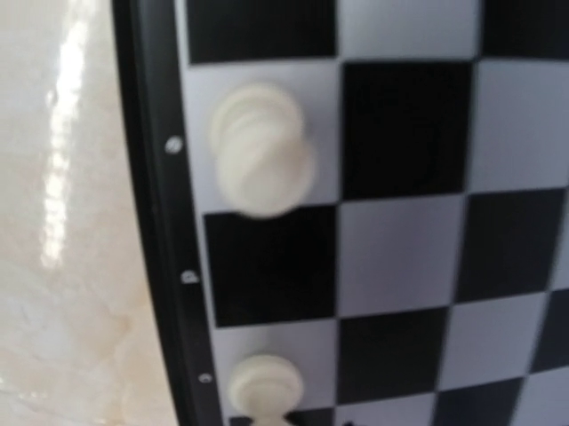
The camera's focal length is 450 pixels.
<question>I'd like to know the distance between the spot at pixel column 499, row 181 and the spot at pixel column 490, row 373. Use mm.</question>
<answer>63 millimeters</answer>
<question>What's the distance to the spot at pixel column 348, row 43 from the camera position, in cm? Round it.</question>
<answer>9 centimeters</answer>
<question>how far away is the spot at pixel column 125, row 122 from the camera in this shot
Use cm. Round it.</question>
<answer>10 centimeters</answer>
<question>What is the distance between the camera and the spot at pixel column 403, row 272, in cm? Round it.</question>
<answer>11 centimeters</answer>
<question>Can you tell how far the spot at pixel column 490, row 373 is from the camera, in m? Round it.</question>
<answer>0.13 meters</answer>
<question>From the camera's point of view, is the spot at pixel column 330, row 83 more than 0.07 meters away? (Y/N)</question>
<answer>Y</answer>
